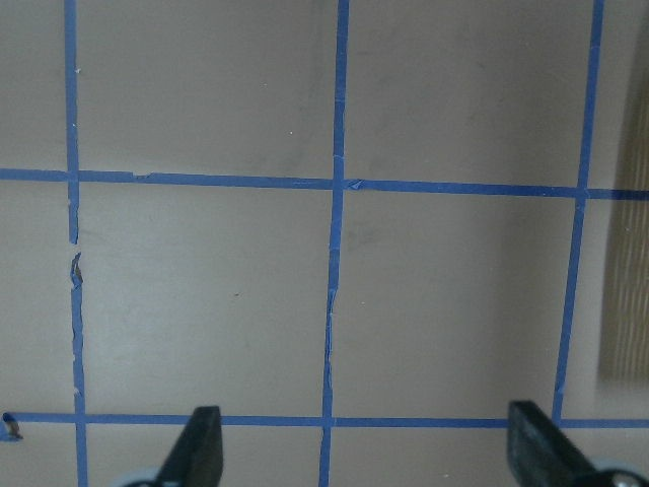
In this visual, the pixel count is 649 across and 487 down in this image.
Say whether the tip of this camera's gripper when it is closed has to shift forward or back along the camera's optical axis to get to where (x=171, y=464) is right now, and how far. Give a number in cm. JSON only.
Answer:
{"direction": "back", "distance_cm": 4.8}

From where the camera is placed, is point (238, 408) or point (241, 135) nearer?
point (241, 135)

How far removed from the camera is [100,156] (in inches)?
17.14

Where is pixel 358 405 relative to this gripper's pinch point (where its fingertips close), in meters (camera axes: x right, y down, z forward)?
(0.021, 0.107, 0.321)

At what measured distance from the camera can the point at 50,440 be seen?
18.58 inches

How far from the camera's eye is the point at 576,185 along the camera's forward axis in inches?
18.05

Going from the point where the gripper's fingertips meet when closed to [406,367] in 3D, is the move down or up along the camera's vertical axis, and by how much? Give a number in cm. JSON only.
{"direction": "down", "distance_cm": 6.8}

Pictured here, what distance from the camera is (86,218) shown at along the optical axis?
1.452 feet

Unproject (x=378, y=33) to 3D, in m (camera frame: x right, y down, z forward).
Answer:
(0.048, -0.191, 0.431)

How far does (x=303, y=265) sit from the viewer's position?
0.458 meters

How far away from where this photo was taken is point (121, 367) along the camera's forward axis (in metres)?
0.465

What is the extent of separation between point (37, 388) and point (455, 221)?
17.44 inches

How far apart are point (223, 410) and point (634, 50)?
1.737ft

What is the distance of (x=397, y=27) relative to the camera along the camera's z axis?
0.431 m

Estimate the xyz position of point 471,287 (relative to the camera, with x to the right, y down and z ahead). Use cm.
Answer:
(14.3, 4.4, 46.9)

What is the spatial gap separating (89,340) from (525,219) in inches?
17.39

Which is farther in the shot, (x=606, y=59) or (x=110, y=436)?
(x=110, y=436)

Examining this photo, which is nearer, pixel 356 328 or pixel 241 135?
pixel 241 135

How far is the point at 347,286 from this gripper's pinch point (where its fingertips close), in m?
0.303

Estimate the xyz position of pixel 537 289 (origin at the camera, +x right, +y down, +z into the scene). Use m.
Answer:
(0.211, 0.046, 0.472)

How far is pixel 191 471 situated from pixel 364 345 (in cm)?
37.0

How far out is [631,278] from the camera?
47.4 cm

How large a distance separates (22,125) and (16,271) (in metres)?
0.137

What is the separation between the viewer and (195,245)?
45.1cm

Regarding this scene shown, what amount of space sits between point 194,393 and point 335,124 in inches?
11.73
